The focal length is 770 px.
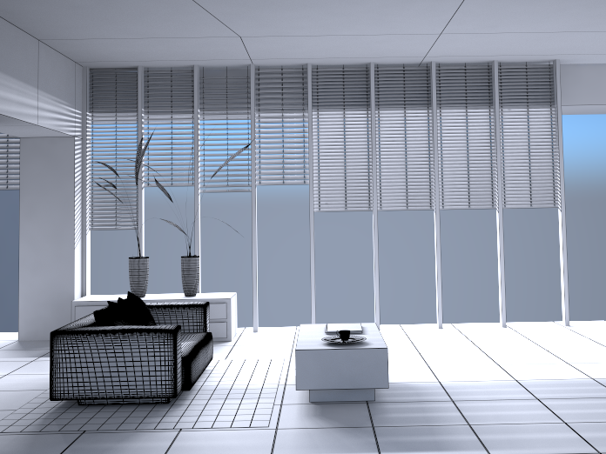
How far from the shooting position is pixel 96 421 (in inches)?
205

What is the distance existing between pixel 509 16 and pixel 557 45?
150cm

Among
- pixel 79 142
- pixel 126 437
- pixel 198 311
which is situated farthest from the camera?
pixel 79 142

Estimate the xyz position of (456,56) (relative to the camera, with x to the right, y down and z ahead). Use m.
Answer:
(1.72, -1.91, 8.40)

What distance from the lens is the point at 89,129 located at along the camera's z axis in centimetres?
888

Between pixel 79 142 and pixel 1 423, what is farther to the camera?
pixel 79 142

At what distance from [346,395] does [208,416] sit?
3.23 ft

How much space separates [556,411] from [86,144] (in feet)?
19.4

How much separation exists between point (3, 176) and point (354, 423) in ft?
19.0

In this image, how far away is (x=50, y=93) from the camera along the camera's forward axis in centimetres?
775

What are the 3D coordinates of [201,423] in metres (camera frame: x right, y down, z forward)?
(-0.65, 1.26, 5.08)

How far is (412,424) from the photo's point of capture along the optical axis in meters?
4.94

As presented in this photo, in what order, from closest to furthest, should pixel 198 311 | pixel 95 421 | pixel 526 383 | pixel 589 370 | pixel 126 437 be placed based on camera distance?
pixel 126 437
pixel 95 421
pixel 526 383
pixel 589 370
pixel 198 311

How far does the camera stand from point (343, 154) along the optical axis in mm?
8853

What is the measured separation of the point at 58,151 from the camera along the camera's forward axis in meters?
8.53

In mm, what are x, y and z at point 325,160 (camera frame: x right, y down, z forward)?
(259, -775, 8868)

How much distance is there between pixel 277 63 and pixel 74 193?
268cm

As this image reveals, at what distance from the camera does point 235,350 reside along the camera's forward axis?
7.72 meters

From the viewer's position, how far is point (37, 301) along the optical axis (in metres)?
8.58

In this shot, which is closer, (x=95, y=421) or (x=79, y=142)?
(x=95, y=421)

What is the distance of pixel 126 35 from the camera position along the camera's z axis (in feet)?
23.7

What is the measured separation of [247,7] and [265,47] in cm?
157

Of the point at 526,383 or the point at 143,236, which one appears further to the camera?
the point at 143,236
